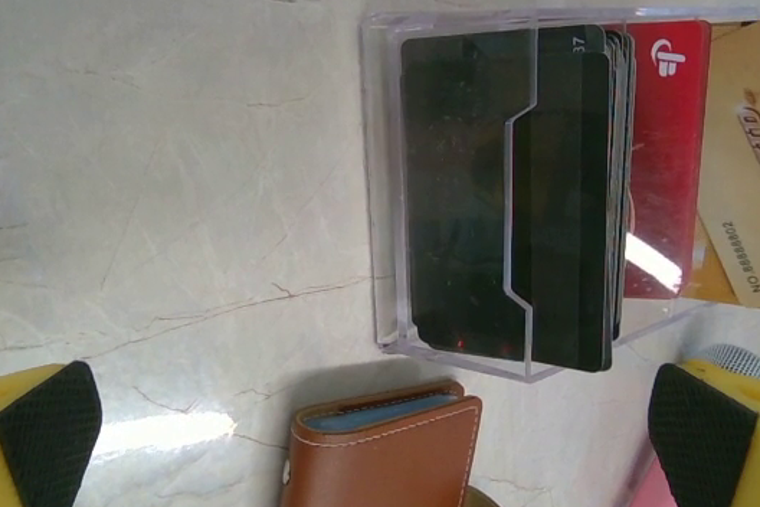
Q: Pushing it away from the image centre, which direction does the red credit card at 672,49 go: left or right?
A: right
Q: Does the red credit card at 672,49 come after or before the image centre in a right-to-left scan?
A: before
